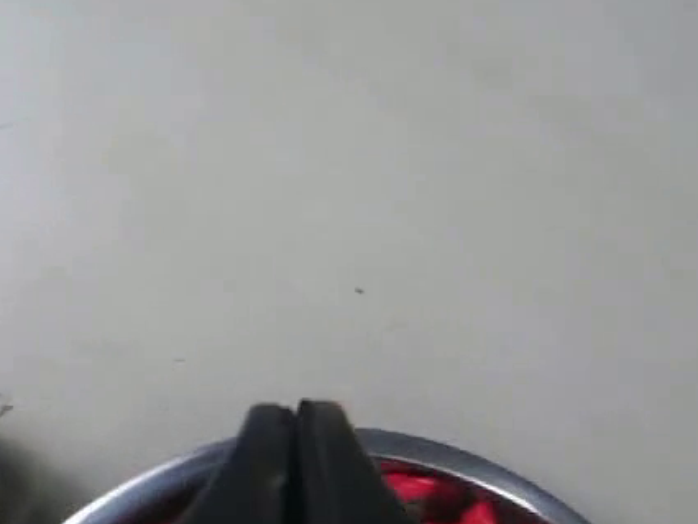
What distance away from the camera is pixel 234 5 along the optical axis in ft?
0.973

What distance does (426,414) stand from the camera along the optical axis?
274 mm

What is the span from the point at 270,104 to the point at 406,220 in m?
0.065

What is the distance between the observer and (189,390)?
26.8 cm

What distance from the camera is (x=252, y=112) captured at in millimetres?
289

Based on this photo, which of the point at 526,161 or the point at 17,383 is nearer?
the point at 17,383

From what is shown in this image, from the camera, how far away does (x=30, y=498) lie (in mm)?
257

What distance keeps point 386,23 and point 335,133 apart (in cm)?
4.7

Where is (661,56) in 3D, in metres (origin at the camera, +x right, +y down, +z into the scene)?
(0.115, -0.076, 0.307)

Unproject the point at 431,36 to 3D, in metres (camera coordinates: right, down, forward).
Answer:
(0.030, -0.083, 0.301)

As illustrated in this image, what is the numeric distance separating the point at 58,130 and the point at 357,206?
0.109 meters

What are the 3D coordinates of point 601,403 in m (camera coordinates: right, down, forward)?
(0.084, 0.047, 0.280)

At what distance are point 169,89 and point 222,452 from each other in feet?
0.437

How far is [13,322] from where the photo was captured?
26.7 cm

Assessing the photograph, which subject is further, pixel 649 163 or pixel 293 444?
pixel 649 163

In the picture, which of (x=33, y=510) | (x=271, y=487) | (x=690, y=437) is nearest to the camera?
(x=271, y=487)

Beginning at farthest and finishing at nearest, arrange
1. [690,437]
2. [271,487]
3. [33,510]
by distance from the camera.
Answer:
[690,437]
[33,510]
[271,487]

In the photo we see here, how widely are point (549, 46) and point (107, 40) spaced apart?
16.2cm

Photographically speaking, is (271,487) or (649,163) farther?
(649,163)

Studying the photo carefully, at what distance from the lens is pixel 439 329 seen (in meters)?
0.280

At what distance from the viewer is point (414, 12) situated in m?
0.302

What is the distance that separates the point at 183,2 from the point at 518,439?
0.195 metres

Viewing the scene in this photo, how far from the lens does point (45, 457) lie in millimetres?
260
